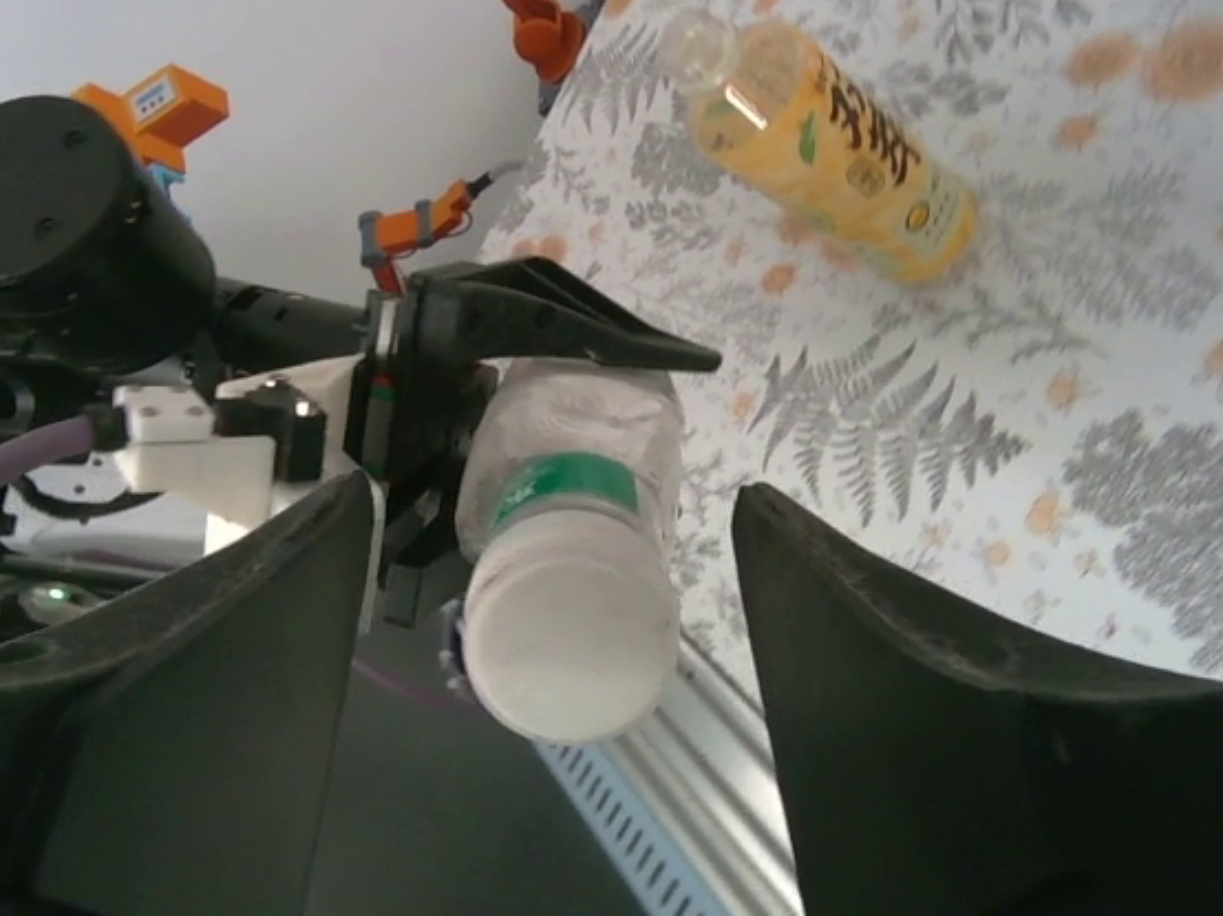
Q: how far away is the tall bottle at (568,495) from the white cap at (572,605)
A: 3.0 cm
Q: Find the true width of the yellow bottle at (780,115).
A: 5.6 cm
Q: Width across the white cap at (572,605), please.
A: 3.8 cm
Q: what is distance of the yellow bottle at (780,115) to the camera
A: 34.4 cm
